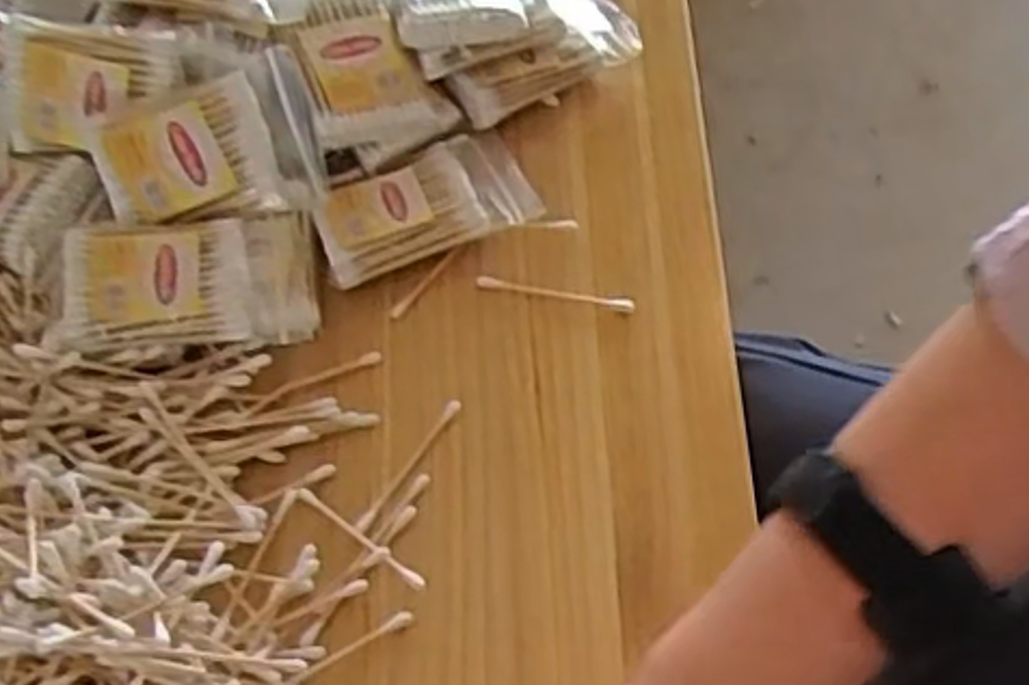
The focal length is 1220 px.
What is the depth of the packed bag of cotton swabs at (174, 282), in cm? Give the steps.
Endpoints: (60, 292), (317, 285)
Physical span ≈ 11.0 cm
Apparent span = sqrt((317 - 60)^2 + (292 - 285)^2) = 257 px
Distance from the camera = focal length * physical span / apparent span = 1220 * 11.0 / 257 = 52.2 cm
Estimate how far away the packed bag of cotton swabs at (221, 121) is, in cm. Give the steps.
Endpoints: (89, 143), (316, 143)
Physical span ≈ 9.9 cm
Apparent span = 316 - 89 = 227 px
Distance from the camera = focal length * physical span / apparent span = 1220 * 9.9 / 227 = 53.2 cm
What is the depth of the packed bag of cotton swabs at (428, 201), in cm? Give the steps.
Endpoints: (321, 243), (522, 169)
Physical span ≈ 9.8 cm
Apparent span = sqrt((522 - 321)^2 + (243 - 169)^2) = 214 px
Distance from the camera = focal length * physical span / apparent span = 1220 * 9.8 / 214 = 55.9 cm
